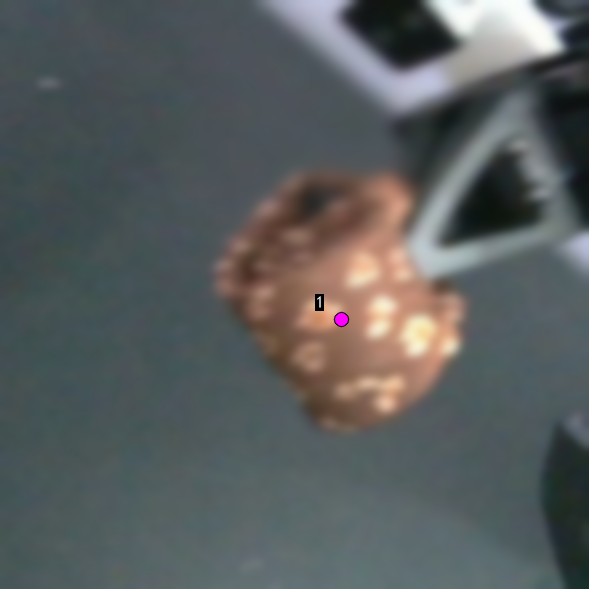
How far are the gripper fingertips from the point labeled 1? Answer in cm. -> approx. 10.1 centimetres
